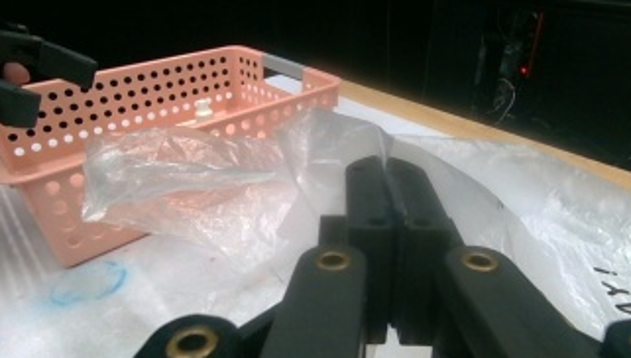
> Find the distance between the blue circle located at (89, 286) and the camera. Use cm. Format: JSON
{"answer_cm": 30.6}
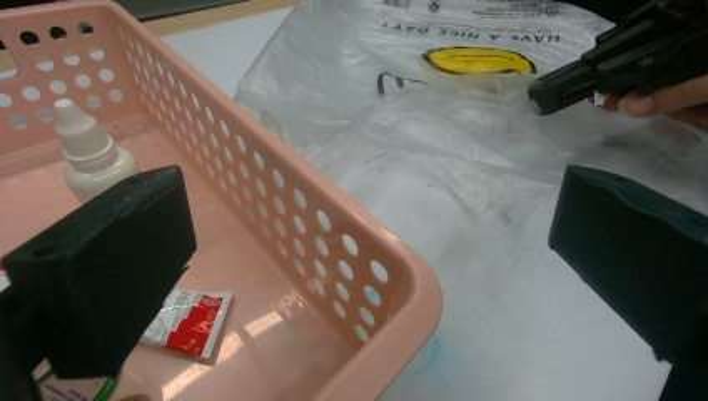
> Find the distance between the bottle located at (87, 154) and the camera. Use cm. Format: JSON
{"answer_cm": 16.1}
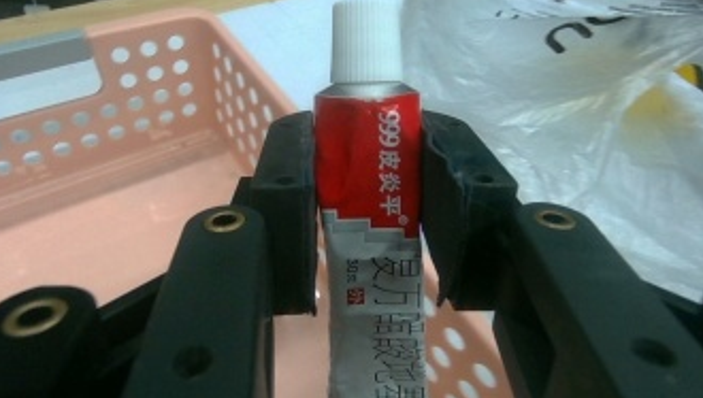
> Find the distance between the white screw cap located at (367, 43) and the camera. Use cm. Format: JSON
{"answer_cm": 10.2}
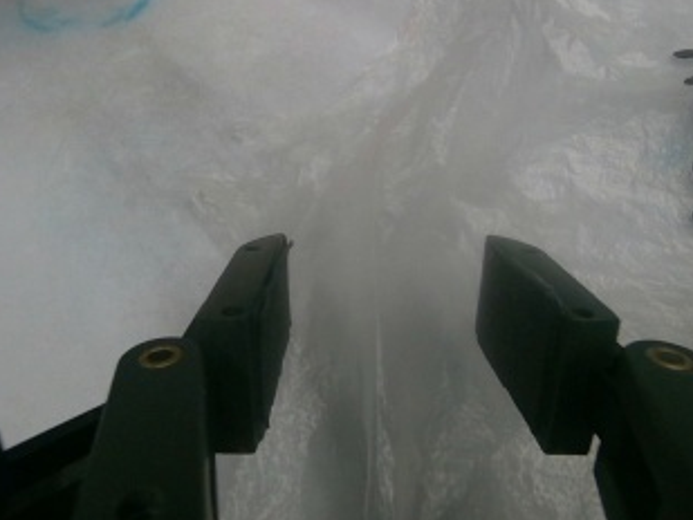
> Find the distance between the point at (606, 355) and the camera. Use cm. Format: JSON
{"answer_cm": 7.0}
